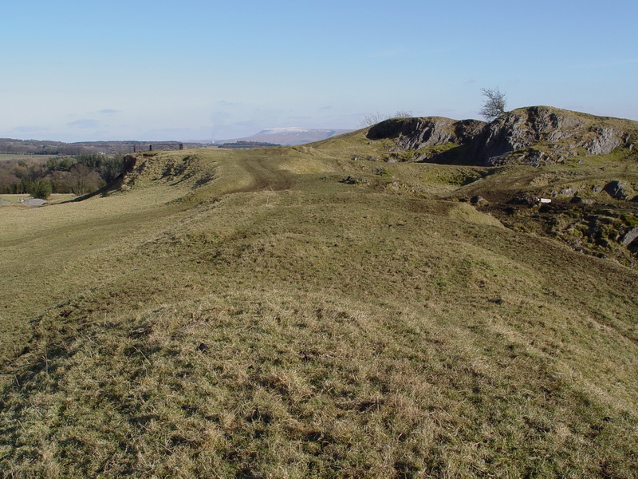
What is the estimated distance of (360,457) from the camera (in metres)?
6.09

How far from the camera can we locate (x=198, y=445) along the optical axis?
255 inches

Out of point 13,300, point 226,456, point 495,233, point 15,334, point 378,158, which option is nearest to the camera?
point 226,456

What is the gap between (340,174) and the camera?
43094mm

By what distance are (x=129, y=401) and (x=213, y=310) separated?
4.05 m

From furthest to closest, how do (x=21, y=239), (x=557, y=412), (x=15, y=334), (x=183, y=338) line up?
(x=21, y=239) → (x=15, y=334) → (x=183, y=338) → (x=557, y=412)

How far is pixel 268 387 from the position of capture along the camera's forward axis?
7.74 meters

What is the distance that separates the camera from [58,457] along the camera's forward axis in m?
6.55

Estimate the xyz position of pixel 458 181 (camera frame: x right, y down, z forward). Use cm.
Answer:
(1935, -804, 5384)

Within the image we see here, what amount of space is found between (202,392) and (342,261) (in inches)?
459

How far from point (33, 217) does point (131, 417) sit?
38556mm

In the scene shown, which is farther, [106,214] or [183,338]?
[106,214]

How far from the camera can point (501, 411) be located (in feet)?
24.0

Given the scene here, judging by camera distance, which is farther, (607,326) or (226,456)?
(607,326)

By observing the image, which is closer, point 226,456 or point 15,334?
point 226,456

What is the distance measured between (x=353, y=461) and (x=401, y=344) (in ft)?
14.0

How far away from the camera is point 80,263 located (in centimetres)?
2175

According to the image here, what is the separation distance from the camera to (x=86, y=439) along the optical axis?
6.82 meters

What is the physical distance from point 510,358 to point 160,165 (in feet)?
195

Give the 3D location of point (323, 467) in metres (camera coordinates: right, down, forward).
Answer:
(0.07, 3.51, 5.96)

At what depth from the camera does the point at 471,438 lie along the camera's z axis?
6547 millimetres

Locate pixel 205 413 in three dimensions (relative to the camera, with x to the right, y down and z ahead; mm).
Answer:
(-2088, 3201, 7113)

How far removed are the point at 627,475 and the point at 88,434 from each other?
895 centimetres
